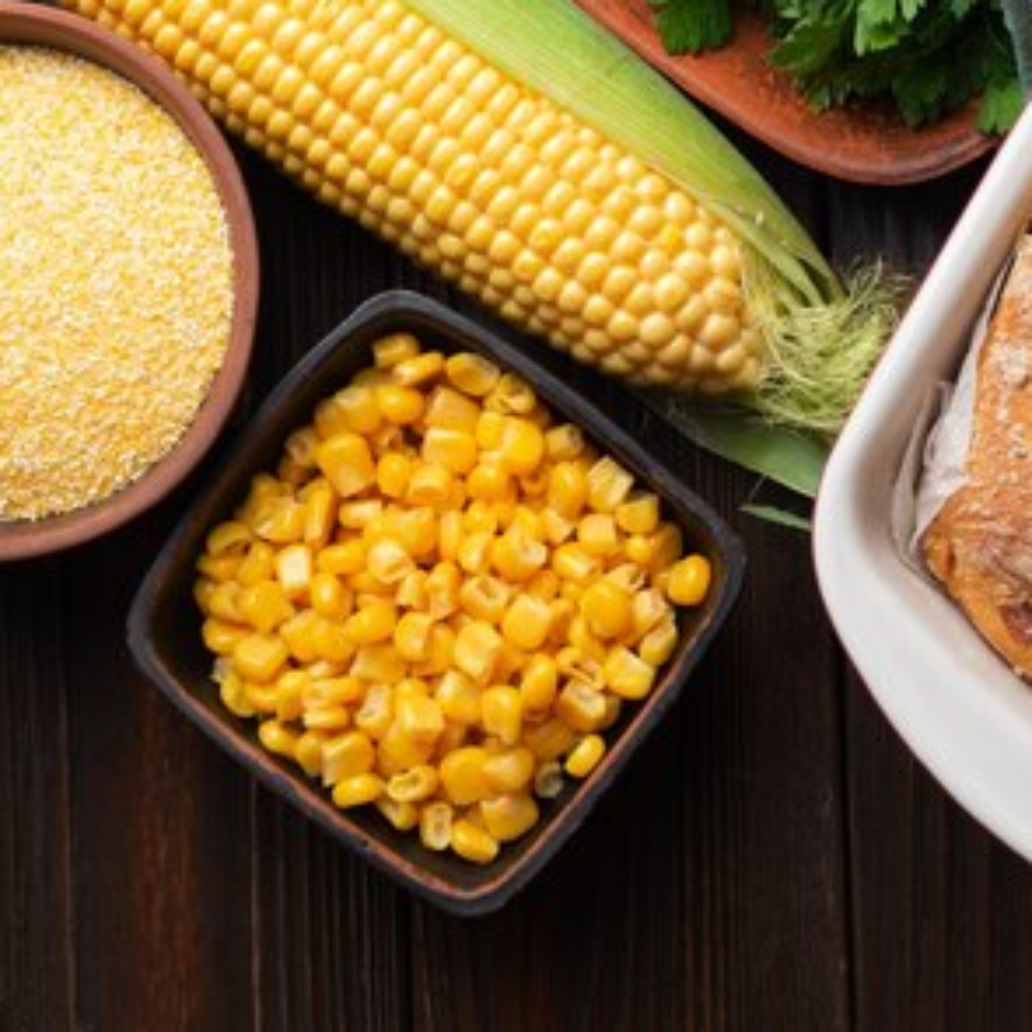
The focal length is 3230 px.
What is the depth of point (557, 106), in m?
0.625
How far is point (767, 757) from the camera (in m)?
0.650
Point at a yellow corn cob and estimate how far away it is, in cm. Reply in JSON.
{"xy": [351, 92], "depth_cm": 61.3}
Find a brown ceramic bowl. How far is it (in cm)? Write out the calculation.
Location: (278, 774)
Edges: (306, 362), (536, 872)
Apparent size = √((536 − 306)² + (872 − 362)²) = 559 px
Physical size ≈ 10.6 cm
Depth = focal length × physical size ÷ apparent size = 3230 × 10.6 ÷ 559 = 61.2 cm
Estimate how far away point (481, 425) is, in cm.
62.3
